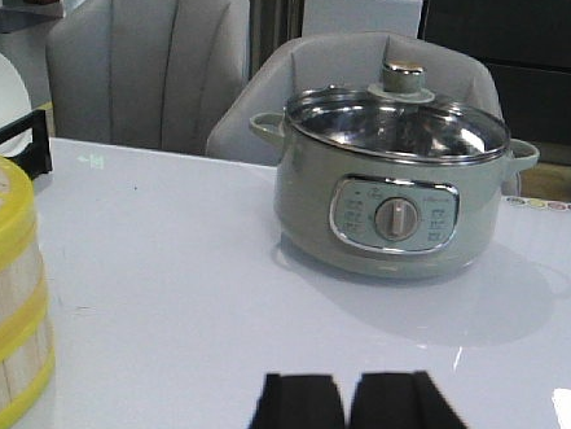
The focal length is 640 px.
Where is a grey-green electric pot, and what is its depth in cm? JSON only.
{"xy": [389, 182], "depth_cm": 57.5}
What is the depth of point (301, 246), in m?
0.650
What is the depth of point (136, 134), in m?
1.558
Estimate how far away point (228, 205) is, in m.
0.772
